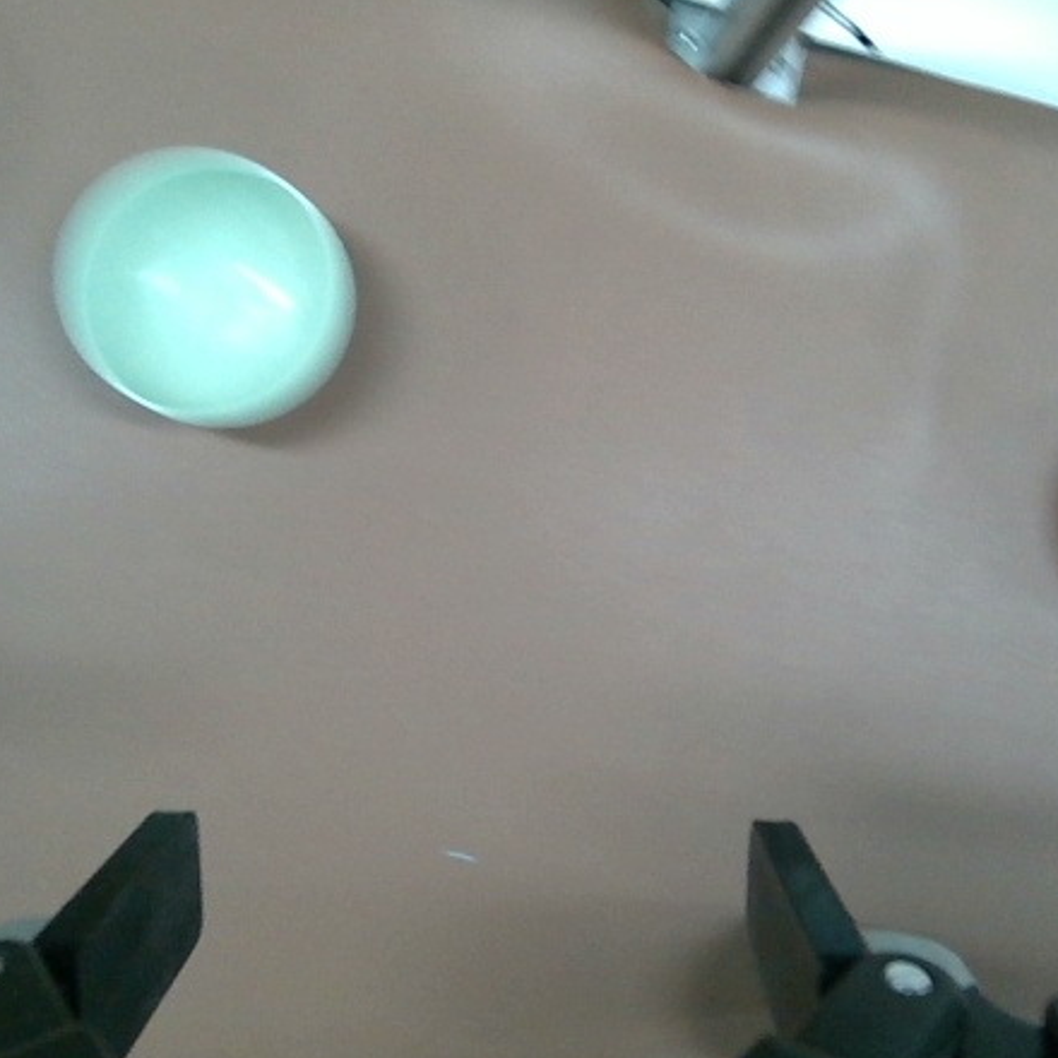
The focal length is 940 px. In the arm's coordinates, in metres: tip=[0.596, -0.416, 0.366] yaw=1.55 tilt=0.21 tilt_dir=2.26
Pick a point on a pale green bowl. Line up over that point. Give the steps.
Pale green bowl: at (203, 277)
Where the gripper would land: (415, 660)
Gap right in the picture ≈ -0.112 m
Gap up in the picture ≈ 0.214 m
Picture right, in the arm's axes = (cos(yaw), sin(yaw)) = (cos(1.55), sin(1.55)) = (0.021, 1.000)
Picture up, in the arm's axes = (-sin(yaw), cos(yaw)) = (-1.000, 0.021)
Move = gap right × picture right + gap up × picture up = -0.112 × (0.021, 1.000) + 0.214 × (-1.000, 0.021) = (-0.216, -0.108) m
New position = tip + move = (0.596, -0.416) + (-0.216, -0.108) = (0.380, -0.524) m
Distance to move = √((-0.216)² + (-0.108)²) = 0.241 m
Lined up before the move (within 0.02 m)? 0.241 ≥ 0.02, so no
